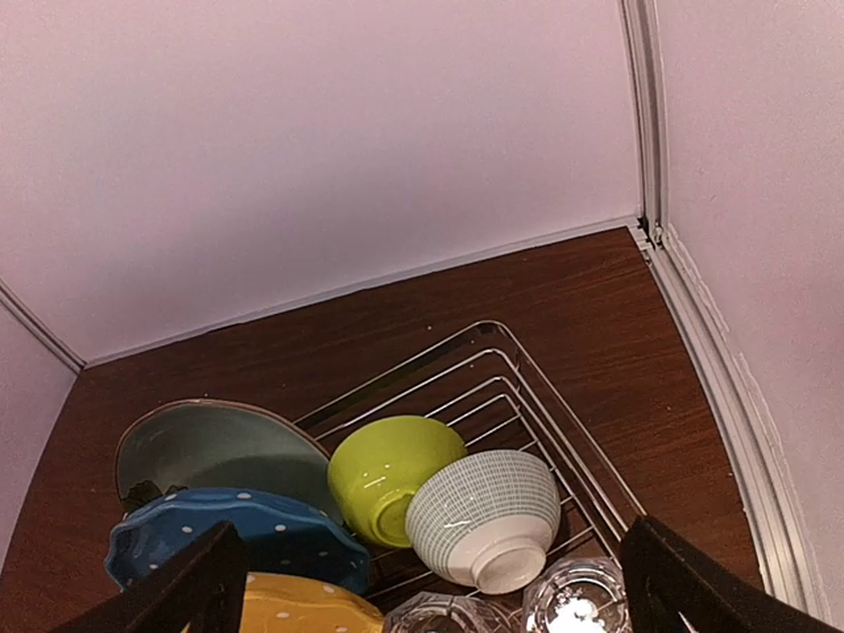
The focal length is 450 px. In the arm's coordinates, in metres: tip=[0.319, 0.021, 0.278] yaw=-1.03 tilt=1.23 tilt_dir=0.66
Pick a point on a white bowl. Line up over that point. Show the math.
White bowl: pixel (482, 526)
Going straight down, the gripper lands at: (530, 618)
Offset right in the picture ≈ -0.024 m
Offset up in the picture ≈ 0.060 m
Picture right, in the arm's axes = (cos(yaw), sin(yaw)) = (cos(-1.03), sin(-1.03)) = (0.515, -0.857)
Picture up, in the arm's axes = (-sin(yaw), cos(yaw)) = (0.857, 0.515)
Move = offset right × picture right + offset up × picture up = -0.024 × (0.515, -0.857) + 0.060 × (0.857, 0.515) = (0.039, 0.051) m
New position = tip + move = (0.319, 0.021) + (0.039, 0.051) = (0.358, 0.072) m
Length of the move = √(0.039² + 0.051²) = 0.064 m
Already lined up (within 0.02 m)? 0.064 ≥ 0.02, so no
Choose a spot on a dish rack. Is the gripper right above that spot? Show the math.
Dish rack: pixel (476, 381)
Going straight down, the gripper lands at: (530, 618)
Offset right in the picture ≈ -0.041 m
Offset up in the picture ≈ 0.247 m
Picture right, in the arm's axes = (cos(yaw), sin(yaw)) = (cos(-1.03), sin(-1.03)) = (0.515, -0.857)
Picture up, in the arm's axes = (-sin(yaw), cos(yaw)) = (0.857, 0.515)
Move = offset right × picture right + offset up × picture up = -0.041 × (0.515, -0.857) + 0.247 × (0.857, 0.515) = (0.191, 0.162) m
New position = tip + move = (0.319, 0.021) + (0.191, 0.162) = (0.510, 0.183) m
Length of the move = √(0.191² + 0.162²) = 0.250 m
Lined up (within 0.02 m)? 0.250 ≥ 0.02, so no
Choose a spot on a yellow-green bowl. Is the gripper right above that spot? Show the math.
Yellow-green bowl: pixel (379, 467)
Going straight down, the gripper lands at: (530, 618)
Offset right in the picture ≈ -0.089 m
Offset up in the picture ≈ 0.107 m
Picture right, in the arm's axes = (cos(yaw), sin(yaw)) = (cos(-1.03), sin(-1.03)) = (0.515, -0.857)
Picture up, in the arm's axes = (-sin(yaw), cos(yaw)) = (0.857, 0.515)
Move = offset right × picture right + offset up × picture up = -0.089 × (0.515, -0.857) + 0.107 × (0.857, 0.515) = (0.046, 0.131) m
New position = tip + move = (0.319, 0.021) + (0.046, 0.131) = (0.365, 0.152) m
Length of the move = √(0.046² + 0.131²) = 0.139 m
Lined up (within 0.02 m)? 0.139 ≥ 0.02, so no
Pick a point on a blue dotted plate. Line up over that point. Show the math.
Blue dotted plate: pixel (292, 540)
Going straight down, the gripper lands at: (530, 618)
Offset right in the picture ≈ -0.153 m
Offset up in the picture ≈ 0.058 m
Picture right, in the arm's axes = (cos(yaw), sin(yaw)) = (cos(-1.03), sin(-1.03)) = (0.515, -0.857)
Picture up, in the arm's axes = (-sin(yaw), cos(yaw)) = (0.857, 0.515)
Move = offset right × picture right + offset up × picture up = -0.153 × (0.515, -0.857) + 0.058 × (0.857, 0.515) = (-0.029, 0.161) m
New position = tip + move = (0.319, 0.021) + (-0.029, 0.161) = (0.290, 0.182) m
Length of the move = √((-0.029)² + 0.161²) = 0.164 m
Already lined up (within 0.02 m)? 0.164 ≥ 0.02, so no
